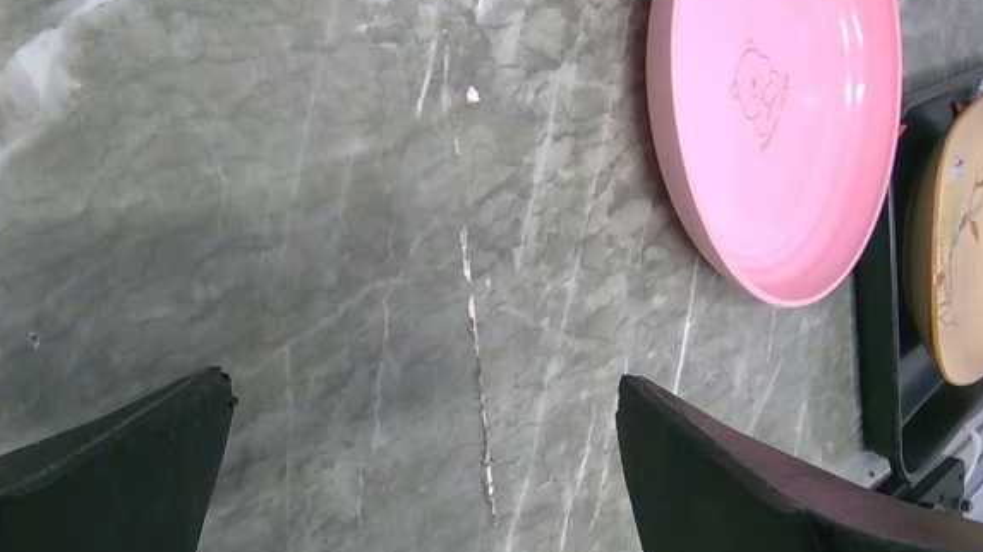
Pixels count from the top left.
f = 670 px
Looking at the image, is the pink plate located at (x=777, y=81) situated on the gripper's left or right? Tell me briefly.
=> Right, that's it.
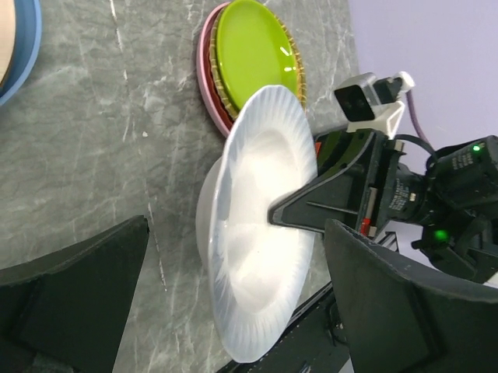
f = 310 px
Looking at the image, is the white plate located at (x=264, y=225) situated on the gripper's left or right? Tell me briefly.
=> Right, that's it.
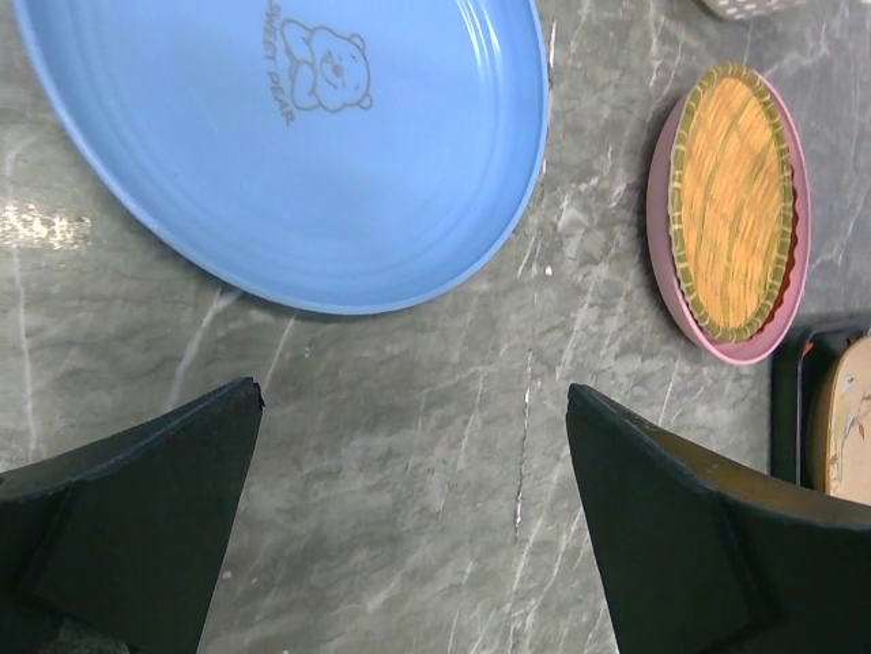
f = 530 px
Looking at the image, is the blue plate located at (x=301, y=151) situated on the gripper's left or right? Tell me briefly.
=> Left, that's it.
